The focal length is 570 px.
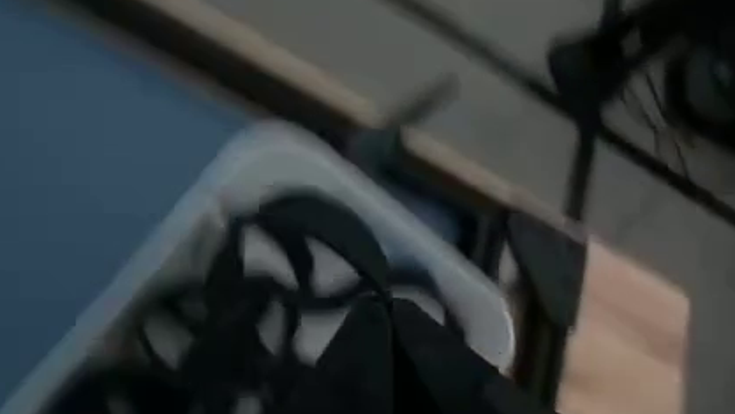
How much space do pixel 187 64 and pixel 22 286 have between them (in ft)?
0.45

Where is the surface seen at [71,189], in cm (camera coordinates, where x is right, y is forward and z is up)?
(-13.8, 25.8, 0.8)

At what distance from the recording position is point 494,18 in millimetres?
1714

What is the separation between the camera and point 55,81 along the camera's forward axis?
10.64 inches

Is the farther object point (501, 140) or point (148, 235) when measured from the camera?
point (501, 140)

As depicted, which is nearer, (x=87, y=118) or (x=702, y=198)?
(x=87, y=118)

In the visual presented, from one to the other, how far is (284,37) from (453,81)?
472mm

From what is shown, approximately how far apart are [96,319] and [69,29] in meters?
0.15

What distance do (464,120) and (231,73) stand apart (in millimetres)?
1284

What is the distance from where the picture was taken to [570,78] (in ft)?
5.59

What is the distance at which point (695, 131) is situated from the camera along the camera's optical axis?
193.5 cm

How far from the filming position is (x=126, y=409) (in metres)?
0.23

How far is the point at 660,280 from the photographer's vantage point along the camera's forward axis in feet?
1.33

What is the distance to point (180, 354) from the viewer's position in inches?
9.44

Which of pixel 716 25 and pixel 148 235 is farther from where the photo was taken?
pixel 716 25

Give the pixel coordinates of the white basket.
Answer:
[207, 238]

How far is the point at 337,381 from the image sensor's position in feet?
0.23

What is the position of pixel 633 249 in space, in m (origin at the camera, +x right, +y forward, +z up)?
(0.747, 1.655, -0.120)
